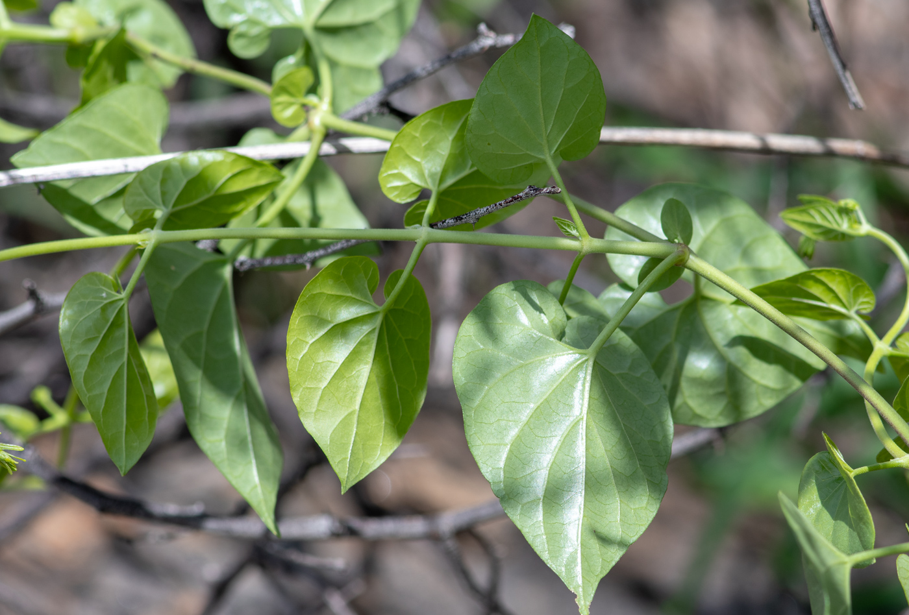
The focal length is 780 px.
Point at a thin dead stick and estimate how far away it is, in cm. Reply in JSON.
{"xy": [351, 243], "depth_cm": 19.0}
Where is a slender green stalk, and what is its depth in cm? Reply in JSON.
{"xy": [199, 65], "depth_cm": 24.0}
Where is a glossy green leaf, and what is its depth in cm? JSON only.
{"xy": [563, 428], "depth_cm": 16.0}
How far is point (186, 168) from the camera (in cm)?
18.1
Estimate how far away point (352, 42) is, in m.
0.244
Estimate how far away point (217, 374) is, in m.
0.196
